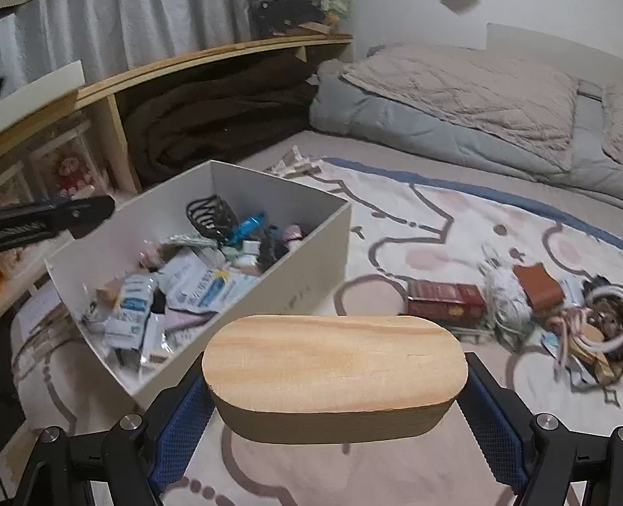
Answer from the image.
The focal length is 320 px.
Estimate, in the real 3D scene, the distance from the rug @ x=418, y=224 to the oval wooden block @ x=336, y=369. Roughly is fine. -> 45 centimetres
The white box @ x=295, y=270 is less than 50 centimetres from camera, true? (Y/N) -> Y
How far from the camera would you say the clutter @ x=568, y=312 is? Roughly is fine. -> 27 centimetres
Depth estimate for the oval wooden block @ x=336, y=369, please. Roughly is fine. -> 9 centimetres
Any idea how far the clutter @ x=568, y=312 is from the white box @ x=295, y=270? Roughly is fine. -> 31 centimetres
